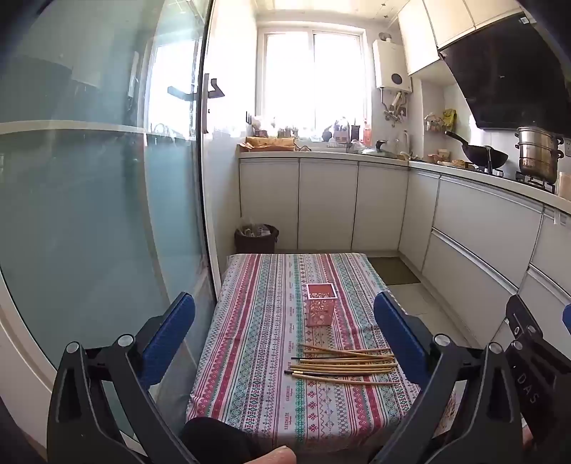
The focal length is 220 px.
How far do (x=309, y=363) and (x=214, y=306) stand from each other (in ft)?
1.136

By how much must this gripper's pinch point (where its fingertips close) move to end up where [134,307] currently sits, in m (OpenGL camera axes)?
(-0.208, -0.068, -0.108)

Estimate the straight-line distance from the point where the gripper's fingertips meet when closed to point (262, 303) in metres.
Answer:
0.570

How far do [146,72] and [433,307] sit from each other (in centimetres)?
149.5

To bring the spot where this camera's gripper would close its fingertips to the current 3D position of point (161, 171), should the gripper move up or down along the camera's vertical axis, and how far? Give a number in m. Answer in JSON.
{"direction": "up", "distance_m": 0.145}

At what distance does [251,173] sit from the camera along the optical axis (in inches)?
55.70

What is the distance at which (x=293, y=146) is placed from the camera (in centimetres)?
143.4

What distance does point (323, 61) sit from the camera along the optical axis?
5.483 feet

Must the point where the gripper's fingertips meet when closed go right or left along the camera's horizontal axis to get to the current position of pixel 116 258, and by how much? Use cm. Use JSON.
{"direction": "left", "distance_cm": 20.9}

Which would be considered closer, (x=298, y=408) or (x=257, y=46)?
(x=298, y=408)

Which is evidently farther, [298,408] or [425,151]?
[425,151]

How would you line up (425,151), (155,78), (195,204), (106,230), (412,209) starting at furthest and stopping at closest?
1. (425,151)
2. (412,209)
3. (195,204)
4. (155,78)
5. (106,230)

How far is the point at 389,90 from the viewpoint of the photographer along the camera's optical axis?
155.9 cm

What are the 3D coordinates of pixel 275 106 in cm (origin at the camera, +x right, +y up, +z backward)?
(-9.6, 121.1, -185.9)

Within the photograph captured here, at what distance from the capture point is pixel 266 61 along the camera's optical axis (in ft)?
5.554

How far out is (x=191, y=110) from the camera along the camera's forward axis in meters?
0.439

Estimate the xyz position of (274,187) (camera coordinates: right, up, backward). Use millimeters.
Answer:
(-76, 303, -1443)

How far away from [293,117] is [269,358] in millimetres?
1999

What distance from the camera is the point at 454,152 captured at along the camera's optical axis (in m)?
1.366

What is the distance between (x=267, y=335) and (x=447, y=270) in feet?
3.322

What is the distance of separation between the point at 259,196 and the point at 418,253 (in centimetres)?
114.2

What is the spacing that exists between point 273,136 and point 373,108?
3.217ft

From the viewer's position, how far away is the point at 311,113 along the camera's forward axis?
6.138ft

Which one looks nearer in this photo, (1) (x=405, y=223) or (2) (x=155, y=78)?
(2) (x=155, y=78)

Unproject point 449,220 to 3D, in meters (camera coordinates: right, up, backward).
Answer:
(0.876, 0.072, -0.938)

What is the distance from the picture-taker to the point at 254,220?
5.015 feet

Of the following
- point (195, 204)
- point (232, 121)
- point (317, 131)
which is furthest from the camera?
point (317, 131)
